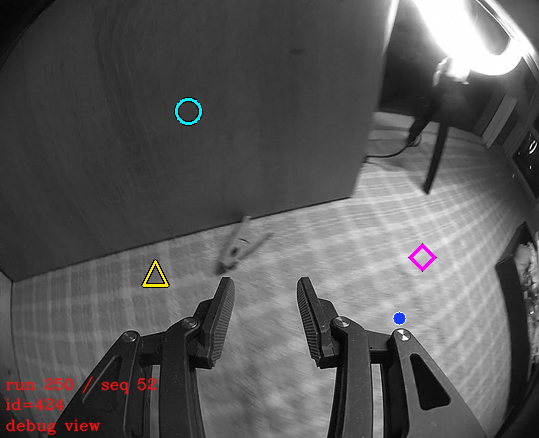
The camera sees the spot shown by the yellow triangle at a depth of 17 centimetres.
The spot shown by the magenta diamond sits 19 centimetres from the camera.
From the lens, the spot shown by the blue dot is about 16 centimetres away.
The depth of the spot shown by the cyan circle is 11 centimetres.
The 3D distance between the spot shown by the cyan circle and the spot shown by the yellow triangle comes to 14 centimetres.
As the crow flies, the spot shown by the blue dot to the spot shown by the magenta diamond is 8 centimetres.
